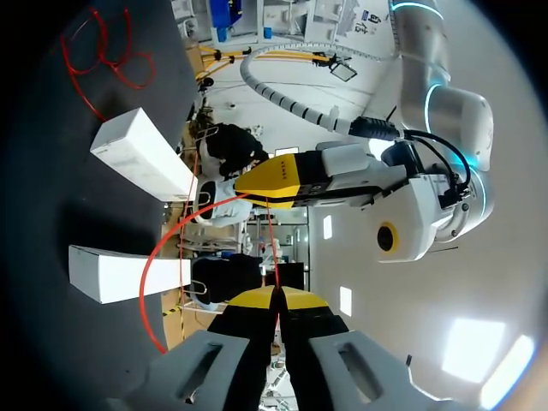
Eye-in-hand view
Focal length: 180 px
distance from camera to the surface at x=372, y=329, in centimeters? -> 208.1 cm
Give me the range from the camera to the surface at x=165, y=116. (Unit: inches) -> 15.4 in
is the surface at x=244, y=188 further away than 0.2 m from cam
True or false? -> False
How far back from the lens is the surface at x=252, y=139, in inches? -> 68.1 in
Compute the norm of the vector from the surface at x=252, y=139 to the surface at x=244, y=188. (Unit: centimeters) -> 175.8 cm
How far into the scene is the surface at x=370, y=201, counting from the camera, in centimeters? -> 16.4 cm
